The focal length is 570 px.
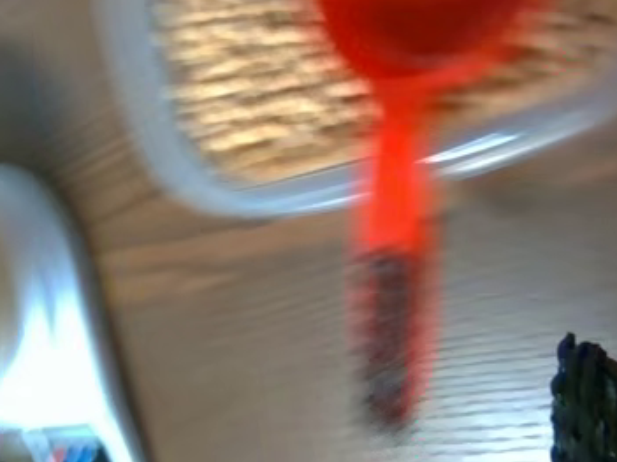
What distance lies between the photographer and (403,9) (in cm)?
16.1

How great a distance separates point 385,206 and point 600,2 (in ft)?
0.240

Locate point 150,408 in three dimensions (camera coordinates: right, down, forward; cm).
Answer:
(-8.9, 10.0, 31.7)

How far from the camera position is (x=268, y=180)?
0.612 feet

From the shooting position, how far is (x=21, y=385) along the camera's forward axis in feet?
1.086

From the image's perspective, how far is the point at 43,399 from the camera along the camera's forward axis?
329 mm

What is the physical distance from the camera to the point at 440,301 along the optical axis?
23.2 cm

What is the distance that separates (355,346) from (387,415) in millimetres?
90

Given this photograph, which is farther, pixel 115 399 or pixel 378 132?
pixel 115 399

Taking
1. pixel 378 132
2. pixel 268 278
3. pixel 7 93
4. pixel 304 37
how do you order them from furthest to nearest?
pixel 7 93, pixel 268 278, pixel 304 37, pixel 378 132

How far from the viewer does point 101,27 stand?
0.966 feet

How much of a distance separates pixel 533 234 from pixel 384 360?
8.7 cm

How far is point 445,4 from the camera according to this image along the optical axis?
15.8cm

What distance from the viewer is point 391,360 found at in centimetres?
15.9

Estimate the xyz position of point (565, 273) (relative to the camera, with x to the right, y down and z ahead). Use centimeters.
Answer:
(8.9, 1.5, 21.0)

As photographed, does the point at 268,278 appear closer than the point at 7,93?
Yes

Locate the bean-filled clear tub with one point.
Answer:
(224,111)

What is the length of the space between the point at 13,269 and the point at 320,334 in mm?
167
